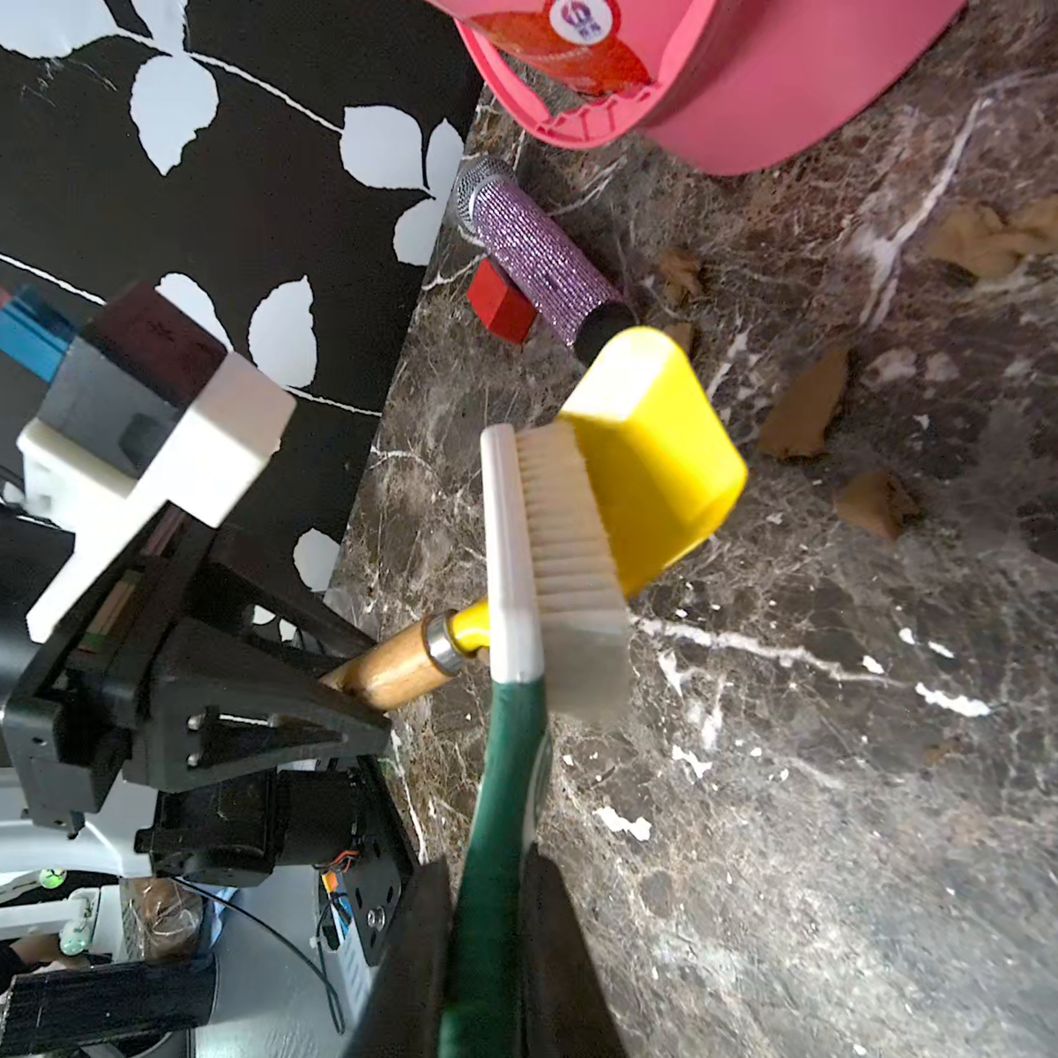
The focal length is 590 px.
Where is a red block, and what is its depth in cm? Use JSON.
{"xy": [500, 301], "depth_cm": 39.3}
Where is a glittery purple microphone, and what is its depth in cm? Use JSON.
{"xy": [532, 247], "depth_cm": 34.6}
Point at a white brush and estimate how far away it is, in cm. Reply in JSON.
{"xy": [550, 550], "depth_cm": 13.0}
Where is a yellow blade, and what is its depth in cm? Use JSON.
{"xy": [651, 457], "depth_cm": 15.7}
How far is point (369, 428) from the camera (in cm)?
69.0
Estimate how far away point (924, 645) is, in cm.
17.7
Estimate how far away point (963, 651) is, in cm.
16.9
